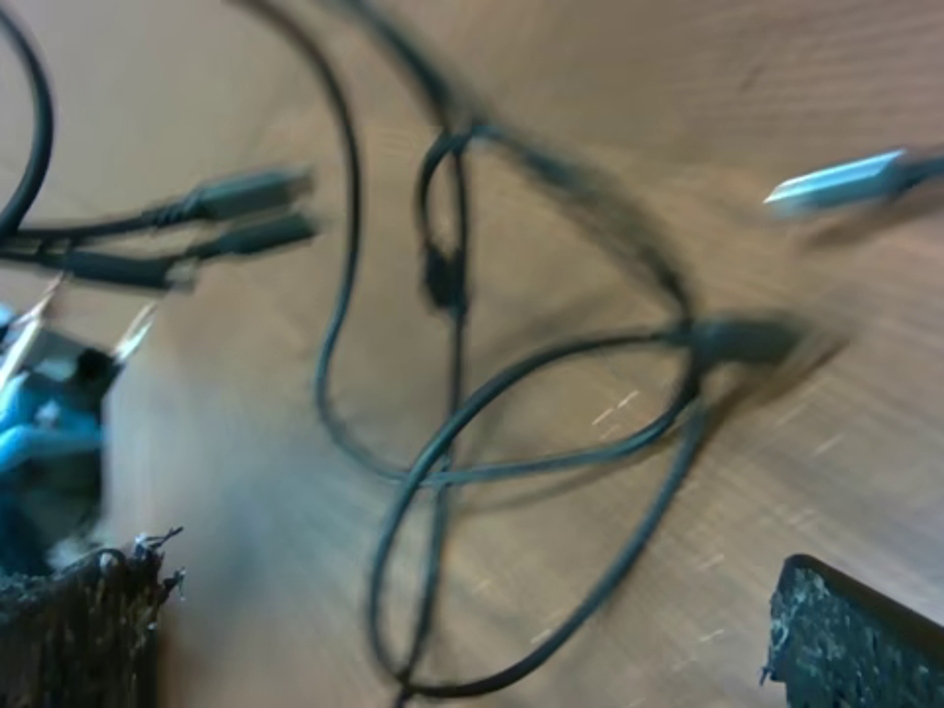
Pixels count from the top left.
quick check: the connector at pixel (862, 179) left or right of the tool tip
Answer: right
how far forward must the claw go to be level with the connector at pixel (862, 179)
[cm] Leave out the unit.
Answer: 11.2
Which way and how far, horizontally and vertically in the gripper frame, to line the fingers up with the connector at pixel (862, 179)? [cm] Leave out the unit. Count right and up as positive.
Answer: [11.1, 4.1]
